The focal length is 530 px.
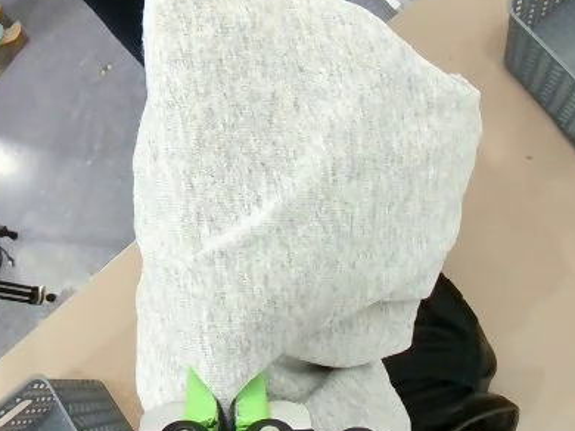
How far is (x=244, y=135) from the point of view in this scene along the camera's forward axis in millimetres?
119

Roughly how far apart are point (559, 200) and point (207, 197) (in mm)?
584

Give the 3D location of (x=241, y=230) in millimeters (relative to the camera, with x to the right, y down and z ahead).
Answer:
(-10, 4, 121)

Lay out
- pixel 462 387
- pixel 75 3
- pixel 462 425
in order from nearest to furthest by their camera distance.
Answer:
pixel 462 387 < pixel 462 425 < pixel 75 3

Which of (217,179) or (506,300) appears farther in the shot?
(506,300)

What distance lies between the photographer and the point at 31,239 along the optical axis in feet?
5.721

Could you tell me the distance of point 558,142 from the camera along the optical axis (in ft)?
1.973

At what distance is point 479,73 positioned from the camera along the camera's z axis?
0.639 meters

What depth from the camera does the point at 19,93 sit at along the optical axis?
6.266ft

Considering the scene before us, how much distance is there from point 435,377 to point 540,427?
0.213m

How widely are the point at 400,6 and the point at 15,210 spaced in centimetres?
150.9

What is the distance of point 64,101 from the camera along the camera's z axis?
1.847 m

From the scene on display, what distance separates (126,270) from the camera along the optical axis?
68.7 centimetres

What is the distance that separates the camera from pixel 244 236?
0.121 metres

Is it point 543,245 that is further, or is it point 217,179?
point 543,245

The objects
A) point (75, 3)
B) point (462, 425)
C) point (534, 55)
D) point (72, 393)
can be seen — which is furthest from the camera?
point (75, 3)

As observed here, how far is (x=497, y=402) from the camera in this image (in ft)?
1.690

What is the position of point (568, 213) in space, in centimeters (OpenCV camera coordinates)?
(34.0, -0.1, 58.3)

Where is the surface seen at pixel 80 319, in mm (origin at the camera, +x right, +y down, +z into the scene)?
(-282, 145, 686)

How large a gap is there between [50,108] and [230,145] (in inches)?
78.07

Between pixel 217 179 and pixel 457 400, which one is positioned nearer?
pixel 217 179

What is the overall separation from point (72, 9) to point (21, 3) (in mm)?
321
